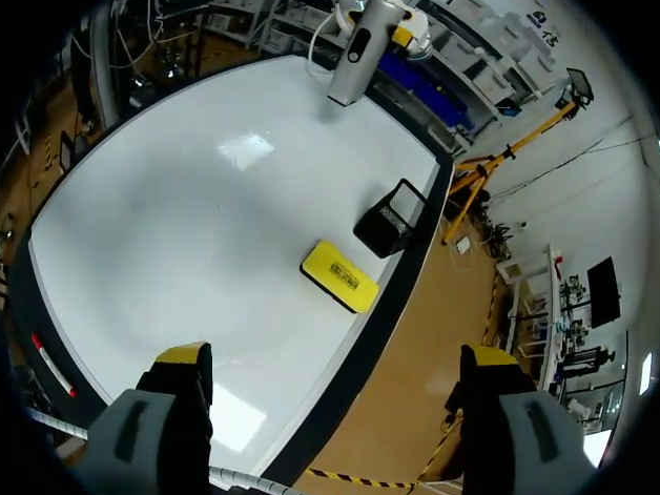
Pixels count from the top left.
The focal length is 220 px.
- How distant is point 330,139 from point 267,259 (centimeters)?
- approx. 28.2 cm
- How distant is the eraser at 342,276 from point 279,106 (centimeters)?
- approx. 37.7 cm
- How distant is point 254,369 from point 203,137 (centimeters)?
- approx. 37.2 cm
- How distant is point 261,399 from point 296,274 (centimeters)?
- approx. 17.7 cm
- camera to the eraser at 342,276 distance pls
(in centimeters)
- approx. 29.4 cm
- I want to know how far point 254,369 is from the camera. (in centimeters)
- approx. 23.3 cm
